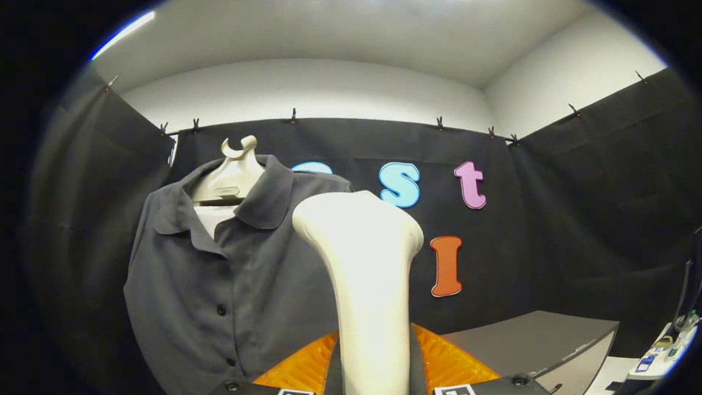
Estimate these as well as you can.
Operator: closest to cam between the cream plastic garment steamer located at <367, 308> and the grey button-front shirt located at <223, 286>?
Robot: The cream plastic garment steamer
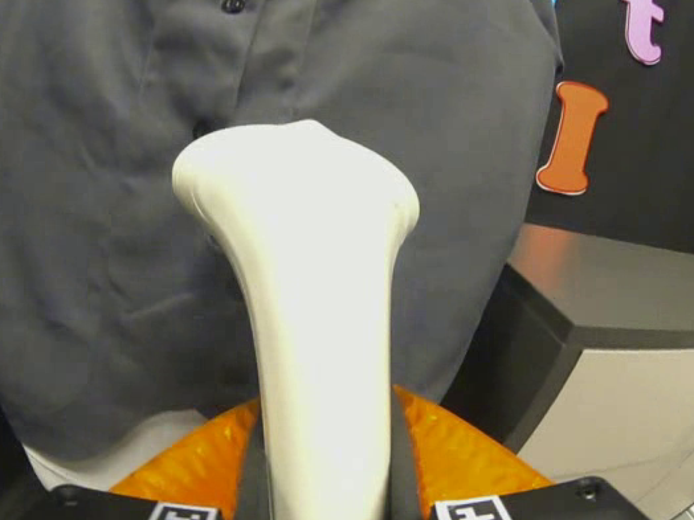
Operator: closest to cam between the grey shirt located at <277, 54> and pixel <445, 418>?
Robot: Pixel <445, 418>
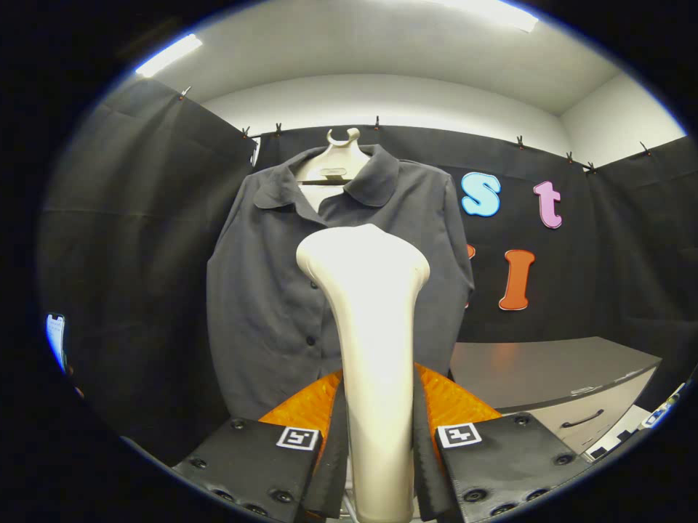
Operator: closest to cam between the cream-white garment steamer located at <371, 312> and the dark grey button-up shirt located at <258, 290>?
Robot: The cream-white garment steamer
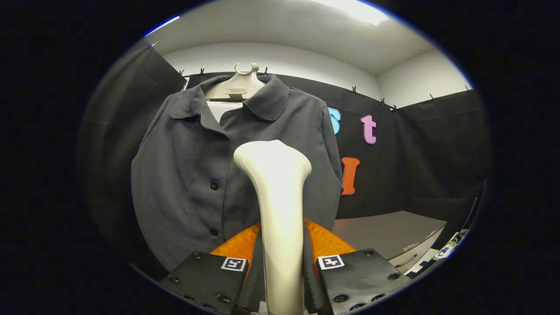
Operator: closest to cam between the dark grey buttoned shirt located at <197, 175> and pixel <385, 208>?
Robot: The dark grey buttoned shirt located at <197, 175>
